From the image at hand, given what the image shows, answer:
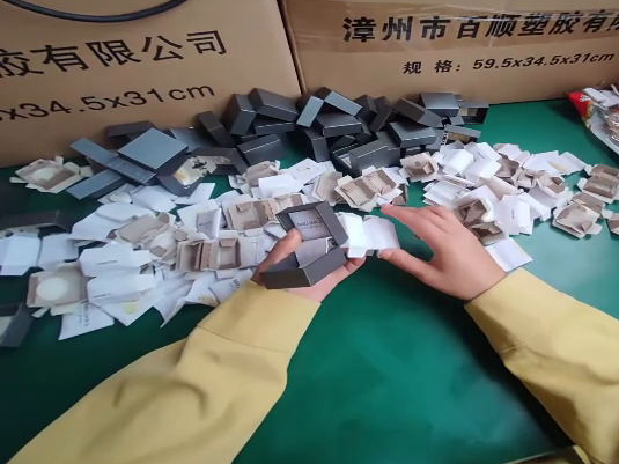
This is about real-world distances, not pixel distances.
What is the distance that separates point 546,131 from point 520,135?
0.142 ft

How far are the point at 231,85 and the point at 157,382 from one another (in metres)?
0.389

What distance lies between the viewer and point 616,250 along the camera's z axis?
0.376m

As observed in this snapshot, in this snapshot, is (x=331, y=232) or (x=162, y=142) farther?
(x=162, y=142)

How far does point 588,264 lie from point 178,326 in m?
0.435

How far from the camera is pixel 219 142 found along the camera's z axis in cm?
48.8

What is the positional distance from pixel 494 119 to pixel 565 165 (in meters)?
0.216

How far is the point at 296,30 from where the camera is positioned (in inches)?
15.26

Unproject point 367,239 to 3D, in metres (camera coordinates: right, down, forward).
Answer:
(0.054, 0.010, 0.354)

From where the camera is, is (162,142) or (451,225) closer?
(451,225)

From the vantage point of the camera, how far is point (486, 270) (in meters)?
0.319

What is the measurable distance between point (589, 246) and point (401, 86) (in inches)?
14.50

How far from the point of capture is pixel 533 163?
0.442m

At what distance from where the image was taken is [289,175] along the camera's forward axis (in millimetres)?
470

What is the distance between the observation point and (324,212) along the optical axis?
31.8cm

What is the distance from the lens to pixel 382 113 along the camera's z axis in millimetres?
467

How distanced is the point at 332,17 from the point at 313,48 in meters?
0.056

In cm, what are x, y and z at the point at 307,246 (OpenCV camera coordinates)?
(0.0, 1.5, 33.7)

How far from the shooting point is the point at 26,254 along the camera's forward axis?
47.9 cm

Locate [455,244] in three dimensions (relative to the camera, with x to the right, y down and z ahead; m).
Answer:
(0.128, 0.017, 0.319)
